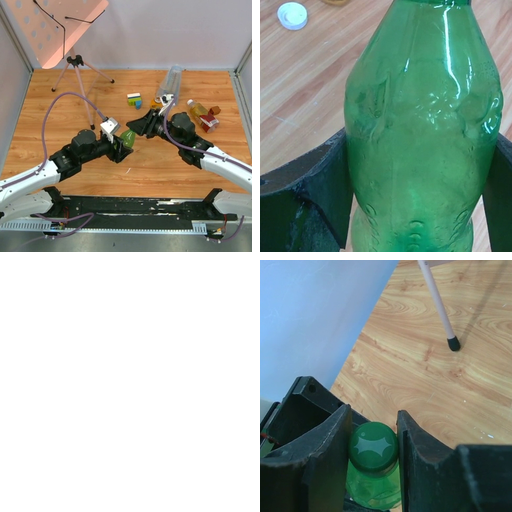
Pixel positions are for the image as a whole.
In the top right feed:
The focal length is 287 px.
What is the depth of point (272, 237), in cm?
5.8
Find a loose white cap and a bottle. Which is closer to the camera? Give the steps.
Loose white cap: at (292, 15), depth ≈ 31.8 cm
Bottle: at (422, 99), depth ≈ 9.3 cm
Comparison: 9.3 < 31.8
Answer: bottle
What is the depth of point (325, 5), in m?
0.345
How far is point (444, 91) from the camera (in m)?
0.094
